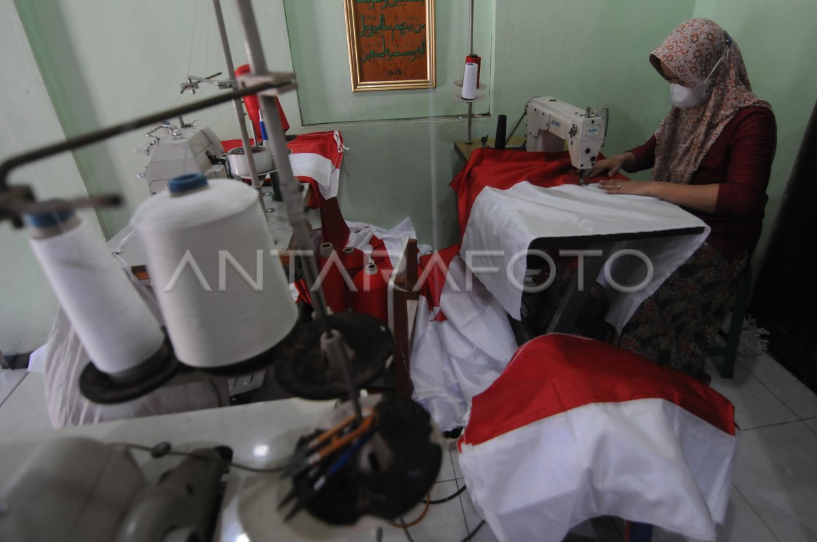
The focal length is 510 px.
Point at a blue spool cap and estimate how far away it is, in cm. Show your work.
Position in the image: (48, 218)
Endpoints: (24, 221), (74, 213)
Size in pixels = sqrt((74 - 24)^2 + (221 - 213)^2) = 51 px
True size: about 4.6 cm
Distance = focal length * true size / size in pixels = 510 * 4.6 / 51 = 46.0 cm
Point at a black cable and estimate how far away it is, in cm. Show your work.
Position in the image: (193, 453)
Endpoints: (121, 444), (284, 468)
Size in pixels = sqrt((284 - 121)^2 + (468 - 444)^2) = 165 px
True size: about 20.7 cm
Distance = focal length * true size / size in pixels = 510 * 20.7 / 165 = 64.0 cm
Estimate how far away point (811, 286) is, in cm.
149.0
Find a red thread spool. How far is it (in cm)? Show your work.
Position in the image: (331, 279)
Endpoints: (324, 243), (338, 312)
Size in pixels = sqrt((338 - 324)^2 + (312 - 243)^2) = 70 px
True size: about 16.0 cm
Distance = focal length * true size / size in pixels = 510 * 16.0 / 70 = 116.6 cm
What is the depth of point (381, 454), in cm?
48.6
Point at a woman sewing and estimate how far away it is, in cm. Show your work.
Position in the image: (700, 183)
Endpoints: (683, 369), (715, 24)
Size in pixels = sqrt((715 - 683)^2 + (369 - 24)^2) = 346 px
True size: about 87.0 cm
Distance = focal length * true size / size in pixels = 510 * 87.0 / 346 = 128.2 cm
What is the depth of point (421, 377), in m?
1.471
